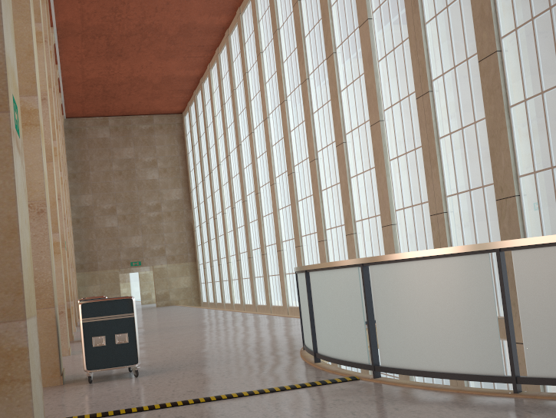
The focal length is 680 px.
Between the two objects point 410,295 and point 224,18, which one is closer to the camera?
point 410,295

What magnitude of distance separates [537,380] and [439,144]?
41.6 ft

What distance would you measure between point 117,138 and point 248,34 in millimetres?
25420

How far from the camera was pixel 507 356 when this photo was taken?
1721cm

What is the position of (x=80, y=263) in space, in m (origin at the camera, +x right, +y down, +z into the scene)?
(-17.16, 4.71, 58.38)

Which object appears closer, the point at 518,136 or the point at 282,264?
the point at 518,136

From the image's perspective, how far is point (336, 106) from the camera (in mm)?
26566

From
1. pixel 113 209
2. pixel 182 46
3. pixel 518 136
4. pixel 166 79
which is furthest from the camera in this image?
pixel 113 209

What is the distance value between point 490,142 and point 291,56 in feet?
53.5

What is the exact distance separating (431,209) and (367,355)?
10806 mm

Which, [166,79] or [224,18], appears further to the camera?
[166,79]

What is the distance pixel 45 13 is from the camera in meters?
26.5

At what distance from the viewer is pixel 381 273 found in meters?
9.57

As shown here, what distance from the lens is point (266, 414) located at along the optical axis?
8054 millimetres

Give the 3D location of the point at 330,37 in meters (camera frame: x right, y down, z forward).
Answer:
(2.01, -6.64, 26.67)

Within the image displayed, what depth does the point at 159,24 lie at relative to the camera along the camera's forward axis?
4087 cm

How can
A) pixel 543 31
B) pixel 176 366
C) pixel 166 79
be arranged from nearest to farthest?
pixel 176 366 → pixel 543 31 → pixel 166 79

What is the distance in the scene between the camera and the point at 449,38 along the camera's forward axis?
1886 centimetres

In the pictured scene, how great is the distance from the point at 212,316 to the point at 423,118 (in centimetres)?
1718

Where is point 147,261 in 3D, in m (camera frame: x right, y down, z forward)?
(-11.62, 4.68, 59.96)

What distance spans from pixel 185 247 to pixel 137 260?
4481 millimetres

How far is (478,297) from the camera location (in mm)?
8190

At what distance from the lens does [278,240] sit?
3543cm
